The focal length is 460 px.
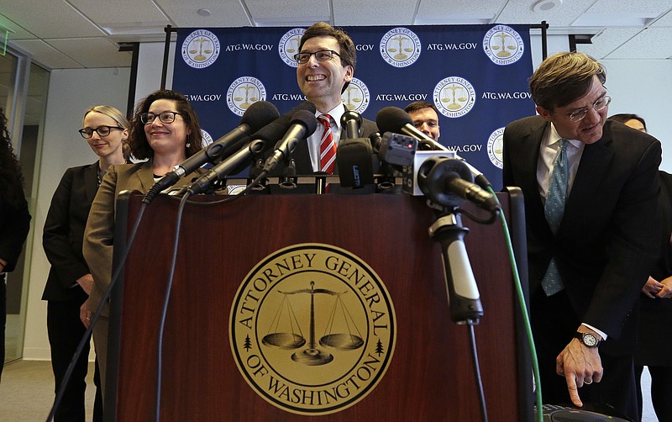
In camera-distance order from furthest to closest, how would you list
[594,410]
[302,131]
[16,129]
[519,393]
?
[16,129]
[594,410]
[302,131]
[519,393]

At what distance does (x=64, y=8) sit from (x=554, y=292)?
399 centimetres

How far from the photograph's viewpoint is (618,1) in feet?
11.2

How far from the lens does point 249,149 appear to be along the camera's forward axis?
2.52 ft

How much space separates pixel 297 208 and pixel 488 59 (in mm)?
3125

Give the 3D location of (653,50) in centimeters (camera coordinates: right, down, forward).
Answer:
(294, -148, 424)

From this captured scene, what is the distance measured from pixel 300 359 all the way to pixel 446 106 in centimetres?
299

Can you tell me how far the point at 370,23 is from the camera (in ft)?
12.3

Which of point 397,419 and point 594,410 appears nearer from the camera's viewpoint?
point 397,419

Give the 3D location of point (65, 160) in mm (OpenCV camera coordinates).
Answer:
(-2664, -493, 4512)

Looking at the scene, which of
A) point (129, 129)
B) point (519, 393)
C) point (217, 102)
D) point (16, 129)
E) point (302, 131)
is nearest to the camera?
point (519, 393)

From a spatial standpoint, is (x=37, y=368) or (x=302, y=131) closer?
(x=302, y=131)

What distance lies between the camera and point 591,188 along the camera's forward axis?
1.25 meters

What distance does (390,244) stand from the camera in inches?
26.6

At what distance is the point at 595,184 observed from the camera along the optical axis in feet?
4.09

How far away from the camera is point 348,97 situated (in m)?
3.43

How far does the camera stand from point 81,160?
4527 mm

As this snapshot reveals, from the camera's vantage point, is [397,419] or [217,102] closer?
[397,419]

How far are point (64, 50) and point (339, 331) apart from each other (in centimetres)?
468

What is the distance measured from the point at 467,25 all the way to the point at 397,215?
3150 millimetres

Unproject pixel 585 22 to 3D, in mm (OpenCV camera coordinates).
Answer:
(2035, -1536, 3725)

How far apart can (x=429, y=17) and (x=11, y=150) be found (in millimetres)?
3024

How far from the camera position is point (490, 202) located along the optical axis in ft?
1.73
